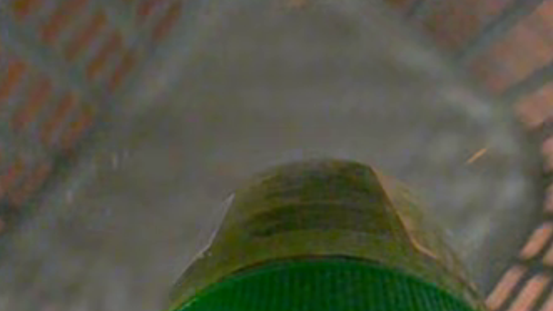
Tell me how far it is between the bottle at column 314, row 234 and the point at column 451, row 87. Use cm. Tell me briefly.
roughly 24.9 centimetres

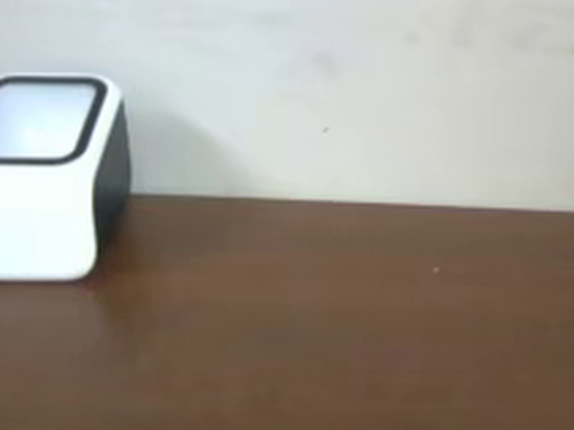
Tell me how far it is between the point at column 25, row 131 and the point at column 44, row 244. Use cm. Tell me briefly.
roughly 7.2 centimetres

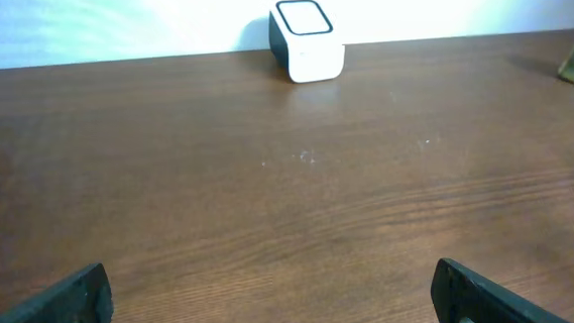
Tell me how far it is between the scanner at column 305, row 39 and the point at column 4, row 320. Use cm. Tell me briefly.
roughly 46.0 centimetres

